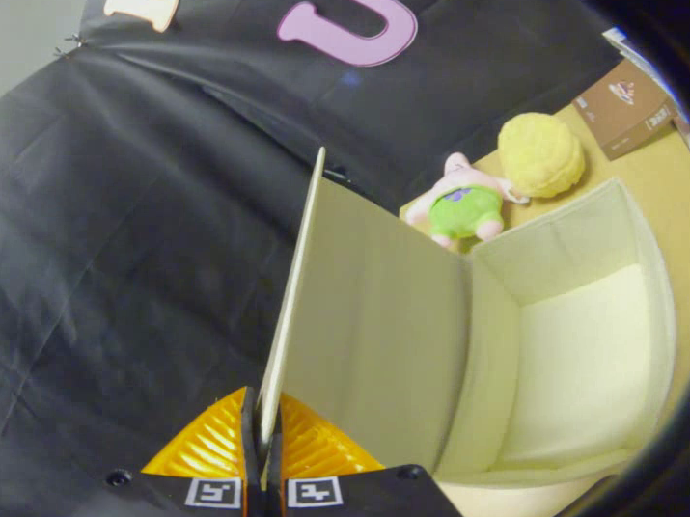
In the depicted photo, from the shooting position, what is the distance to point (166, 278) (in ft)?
2.032

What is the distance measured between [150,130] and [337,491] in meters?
0.928

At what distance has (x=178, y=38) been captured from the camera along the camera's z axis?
1.972 ft

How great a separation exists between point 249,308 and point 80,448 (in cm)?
57.7

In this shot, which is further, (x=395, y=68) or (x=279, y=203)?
(x=279, y=203)

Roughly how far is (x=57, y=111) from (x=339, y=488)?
1.077 m

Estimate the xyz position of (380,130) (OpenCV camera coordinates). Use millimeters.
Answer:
(112, -383, 778)

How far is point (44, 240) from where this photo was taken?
478mm

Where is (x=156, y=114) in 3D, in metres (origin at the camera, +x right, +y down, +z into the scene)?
(-0.495, -0.481, 0.687)

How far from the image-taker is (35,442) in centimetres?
31.8

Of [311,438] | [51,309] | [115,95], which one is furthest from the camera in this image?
[115,95]

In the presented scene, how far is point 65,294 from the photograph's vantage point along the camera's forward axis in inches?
18.86

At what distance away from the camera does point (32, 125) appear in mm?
478

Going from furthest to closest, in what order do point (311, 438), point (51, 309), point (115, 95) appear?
point (115, 95) → point (51, 309) → point (311, 438)

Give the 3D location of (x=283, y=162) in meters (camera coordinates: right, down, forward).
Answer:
(-0.162, -0.310, 0.840)

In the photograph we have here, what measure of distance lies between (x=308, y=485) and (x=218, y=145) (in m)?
0.879

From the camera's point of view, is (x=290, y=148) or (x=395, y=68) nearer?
(x=395, y=68)

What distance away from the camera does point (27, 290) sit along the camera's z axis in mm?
430

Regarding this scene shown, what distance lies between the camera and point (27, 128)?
18.47 inches

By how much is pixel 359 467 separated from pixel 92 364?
2.216 ft

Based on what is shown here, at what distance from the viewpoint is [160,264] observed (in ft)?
2.033

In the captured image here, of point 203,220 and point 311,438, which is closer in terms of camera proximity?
point 311,438

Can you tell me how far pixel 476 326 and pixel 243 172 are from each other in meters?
0.723
